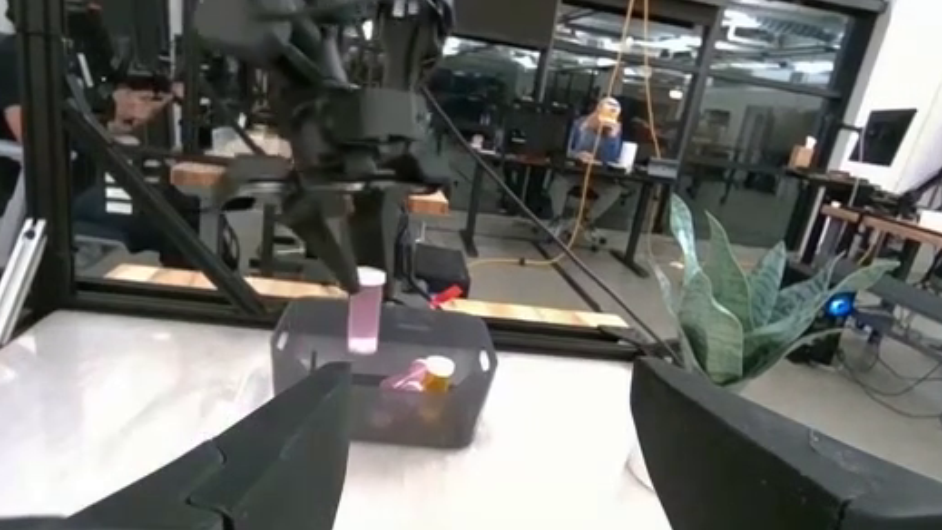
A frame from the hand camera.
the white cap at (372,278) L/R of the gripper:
left
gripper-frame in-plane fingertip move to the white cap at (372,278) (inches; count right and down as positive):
(-2.7, 3.4)
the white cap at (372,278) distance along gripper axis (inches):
12.1
